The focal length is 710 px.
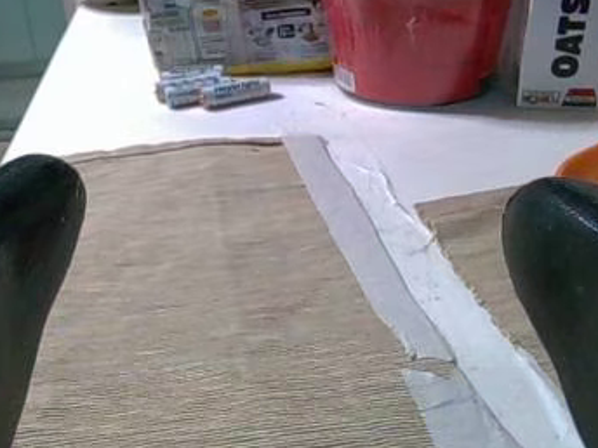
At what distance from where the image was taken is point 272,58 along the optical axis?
494mm

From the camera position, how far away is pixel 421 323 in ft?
0.866

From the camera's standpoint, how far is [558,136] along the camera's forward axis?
15.41 inches

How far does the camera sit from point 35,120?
447mm

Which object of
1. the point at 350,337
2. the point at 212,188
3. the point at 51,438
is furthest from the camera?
the point at 212,188

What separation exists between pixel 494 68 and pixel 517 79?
0.017 m

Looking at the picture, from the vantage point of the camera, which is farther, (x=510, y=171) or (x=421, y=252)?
(x=510, y=171)

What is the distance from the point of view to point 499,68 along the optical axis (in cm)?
43.4

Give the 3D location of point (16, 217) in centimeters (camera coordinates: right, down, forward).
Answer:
(-3.3, -0.1, 8.0)

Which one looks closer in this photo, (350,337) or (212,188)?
(350,337)

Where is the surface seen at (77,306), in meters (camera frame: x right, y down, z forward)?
(-0.087, 0.032, 0.277)

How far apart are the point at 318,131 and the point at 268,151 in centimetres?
4.1

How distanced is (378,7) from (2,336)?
357mm

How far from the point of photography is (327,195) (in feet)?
1.138

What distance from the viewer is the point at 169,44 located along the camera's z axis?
49.5cm

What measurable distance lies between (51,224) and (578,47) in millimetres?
370

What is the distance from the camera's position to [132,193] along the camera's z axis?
0.354m

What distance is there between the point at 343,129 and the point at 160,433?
0.239 metres

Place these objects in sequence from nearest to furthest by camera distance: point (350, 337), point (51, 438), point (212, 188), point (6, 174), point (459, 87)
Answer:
point (6, 174)
point (51, 438)
point (350, 337)
point (212, 188)
point (459, 87)

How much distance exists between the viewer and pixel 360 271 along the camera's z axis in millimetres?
292

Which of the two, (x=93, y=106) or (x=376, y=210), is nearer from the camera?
(x=376, y=210)

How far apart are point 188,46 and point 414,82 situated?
170mm

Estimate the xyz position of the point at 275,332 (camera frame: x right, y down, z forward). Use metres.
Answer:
(-0.009, 0.039, 0.261)
